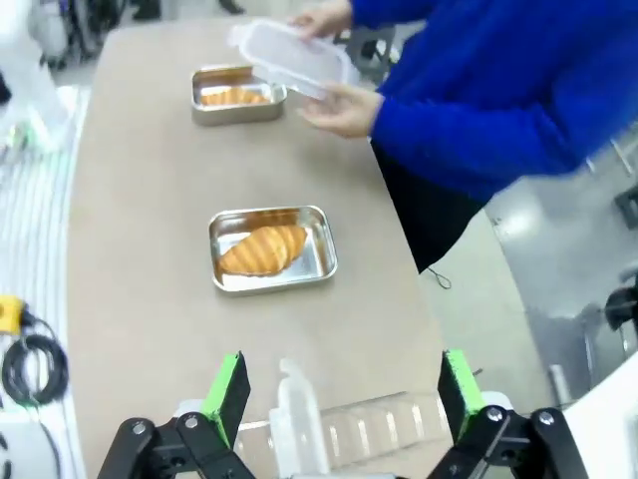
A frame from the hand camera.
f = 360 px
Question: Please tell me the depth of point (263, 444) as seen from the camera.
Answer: 45.1 cm.

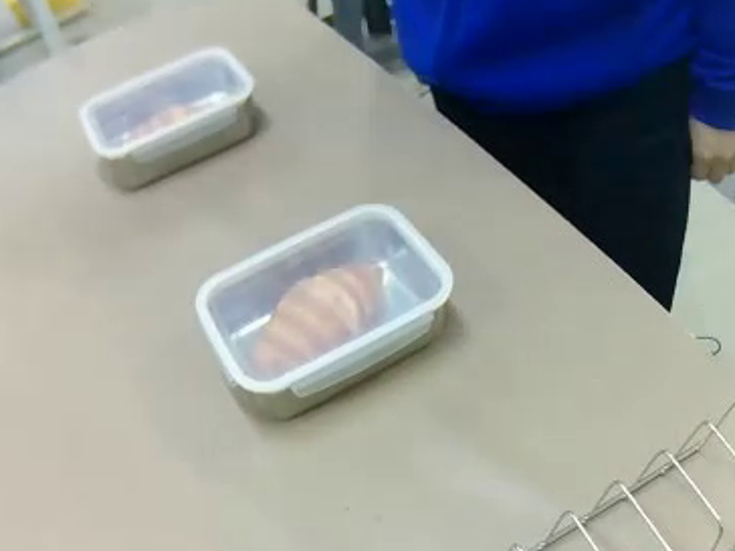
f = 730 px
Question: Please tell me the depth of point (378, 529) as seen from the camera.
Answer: 50.0 cm.

